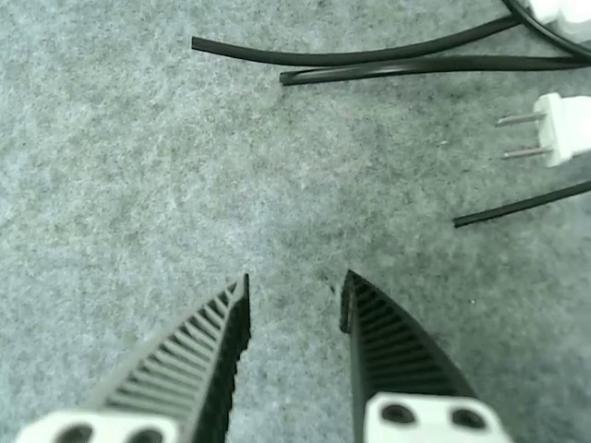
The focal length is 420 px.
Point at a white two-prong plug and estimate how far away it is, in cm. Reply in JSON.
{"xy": [563, 119], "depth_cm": 14.2}
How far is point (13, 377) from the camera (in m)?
0.170
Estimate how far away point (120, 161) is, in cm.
18.1
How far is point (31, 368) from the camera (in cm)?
17.0
